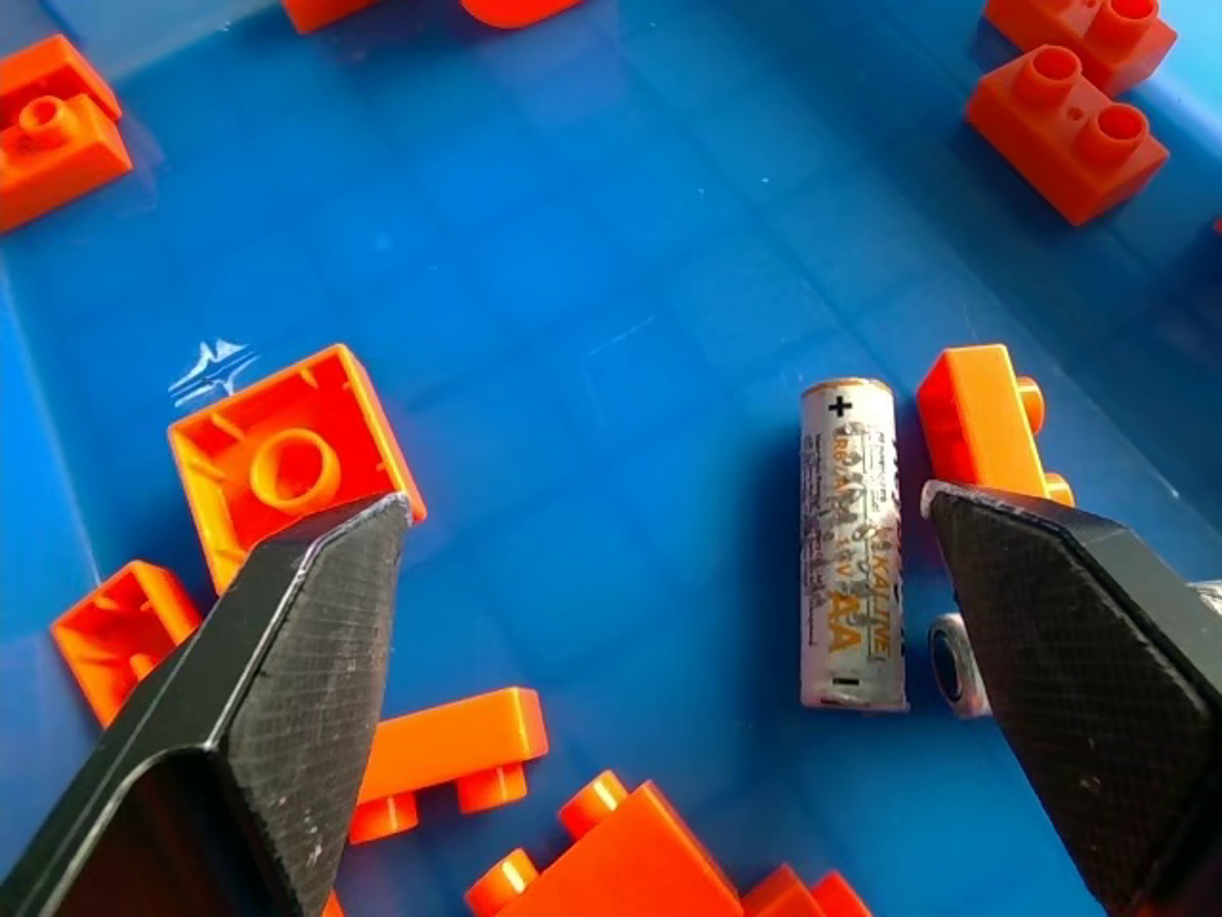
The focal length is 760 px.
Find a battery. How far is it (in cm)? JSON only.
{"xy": [850, 467], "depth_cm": 10.9}
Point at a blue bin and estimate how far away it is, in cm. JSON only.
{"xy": [592, 237], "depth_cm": 14.2}
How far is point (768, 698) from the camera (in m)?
0.108
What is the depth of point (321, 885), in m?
0.067
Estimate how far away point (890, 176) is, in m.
0.138
